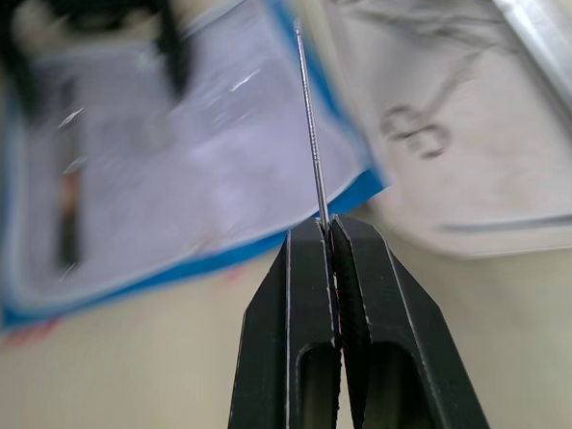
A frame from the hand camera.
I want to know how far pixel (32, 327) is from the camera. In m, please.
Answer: 0.161 m
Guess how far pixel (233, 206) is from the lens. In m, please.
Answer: 0.196 m
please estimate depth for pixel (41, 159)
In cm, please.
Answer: 19.8 cm
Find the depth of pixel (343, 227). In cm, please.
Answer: 8.3 cm
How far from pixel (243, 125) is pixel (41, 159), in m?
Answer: 0.108 m
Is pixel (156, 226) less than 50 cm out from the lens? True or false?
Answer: true
